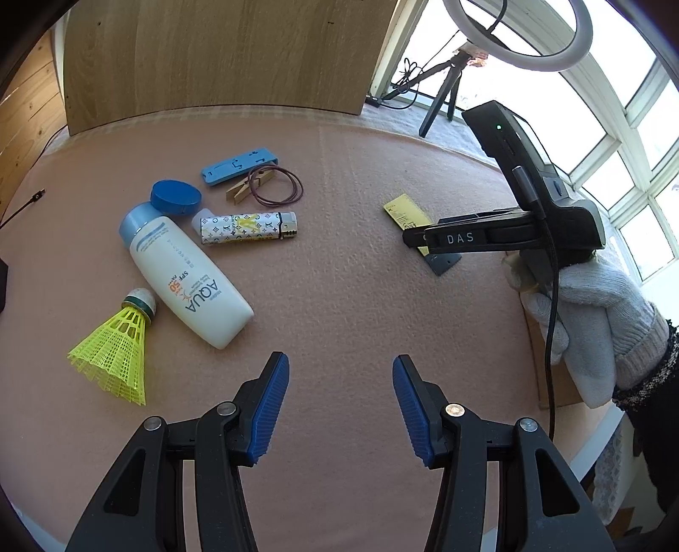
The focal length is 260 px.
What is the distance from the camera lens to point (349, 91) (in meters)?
0.323

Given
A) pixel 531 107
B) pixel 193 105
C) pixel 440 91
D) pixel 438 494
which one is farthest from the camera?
pixel 531 107

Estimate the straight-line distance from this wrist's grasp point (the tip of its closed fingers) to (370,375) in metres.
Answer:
0.067

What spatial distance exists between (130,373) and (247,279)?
0.114 m

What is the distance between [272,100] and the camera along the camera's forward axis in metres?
0.314

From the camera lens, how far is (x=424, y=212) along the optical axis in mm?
283

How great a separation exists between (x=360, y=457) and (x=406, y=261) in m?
0.176

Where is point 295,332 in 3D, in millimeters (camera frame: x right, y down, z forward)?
(-34, 31, 187)

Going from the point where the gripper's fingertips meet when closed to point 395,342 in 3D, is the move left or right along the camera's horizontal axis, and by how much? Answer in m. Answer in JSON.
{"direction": "right", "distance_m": 0.044}

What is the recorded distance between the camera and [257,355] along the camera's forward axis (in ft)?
0.566

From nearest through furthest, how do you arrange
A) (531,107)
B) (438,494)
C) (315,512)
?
(315,512) < (438,494) < (531,107)

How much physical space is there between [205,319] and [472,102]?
0.722 meters

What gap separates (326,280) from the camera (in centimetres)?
21.2

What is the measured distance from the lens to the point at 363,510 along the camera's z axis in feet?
0.453

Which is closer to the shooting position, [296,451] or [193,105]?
[296,451]

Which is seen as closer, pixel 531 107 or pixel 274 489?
pixel 274 489

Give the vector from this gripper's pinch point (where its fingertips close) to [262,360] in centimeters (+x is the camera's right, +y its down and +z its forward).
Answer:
(-5.5, 1.4, 4.1)

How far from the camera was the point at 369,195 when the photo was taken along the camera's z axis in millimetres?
271

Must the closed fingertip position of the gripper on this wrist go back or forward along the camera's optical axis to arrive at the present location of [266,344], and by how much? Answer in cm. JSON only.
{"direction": "forward", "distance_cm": 4.7}

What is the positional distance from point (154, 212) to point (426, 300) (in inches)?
9.89

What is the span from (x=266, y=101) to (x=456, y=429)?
0.439 metres

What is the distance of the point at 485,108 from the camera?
0.119 metres

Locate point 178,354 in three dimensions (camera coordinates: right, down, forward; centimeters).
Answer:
(-11.5, 4.6, 15.6)

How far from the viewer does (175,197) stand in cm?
18.1

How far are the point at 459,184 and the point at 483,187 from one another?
0.061m

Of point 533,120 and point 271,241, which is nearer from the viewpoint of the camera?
point 271,241

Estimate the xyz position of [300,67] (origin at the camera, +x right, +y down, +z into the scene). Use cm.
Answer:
(-6.0, -32.5, 27.6)
